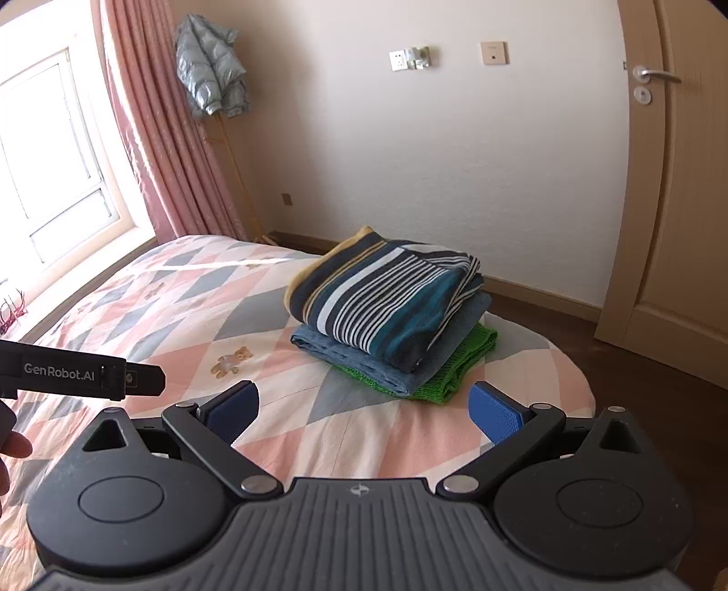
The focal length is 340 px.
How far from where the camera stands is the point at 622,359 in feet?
3.364

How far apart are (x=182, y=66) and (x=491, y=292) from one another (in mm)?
1947

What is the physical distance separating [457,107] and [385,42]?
1.351ft

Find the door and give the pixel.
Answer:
(673,182)

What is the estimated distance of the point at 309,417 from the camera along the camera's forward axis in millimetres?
457

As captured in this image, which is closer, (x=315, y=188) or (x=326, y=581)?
(x=326, y=581)

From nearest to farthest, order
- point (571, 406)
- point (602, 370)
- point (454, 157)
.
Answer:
point (571, 406) < point (602, 370) < point (454, 157)

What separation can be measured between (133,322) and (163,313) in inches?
6.35

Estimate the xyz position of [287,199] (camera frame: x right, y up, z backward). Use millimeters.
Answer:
(-484, 703, -2060)

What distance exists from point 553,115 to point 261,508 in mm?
1277

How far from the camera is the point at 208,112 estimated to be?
134.5cm

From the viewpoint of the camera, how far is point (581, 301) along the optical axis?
123.1 cm

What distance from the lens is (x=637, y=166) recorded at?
27.59 inches

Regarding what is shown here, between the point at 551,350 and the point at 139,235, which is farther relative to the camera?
the point at 139,235

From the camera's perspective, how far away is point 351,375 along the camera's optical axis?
51.2 cm

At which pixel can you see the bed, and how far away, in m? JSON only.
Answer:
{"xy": [150, 318], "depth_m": 0.760}

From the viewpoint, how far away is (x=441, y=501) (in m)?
0.053

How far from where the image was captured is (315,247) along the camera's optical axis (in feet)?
7.117

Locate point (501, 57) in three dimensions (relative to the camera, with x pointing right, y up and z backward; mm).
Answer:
(477, 870, -855)
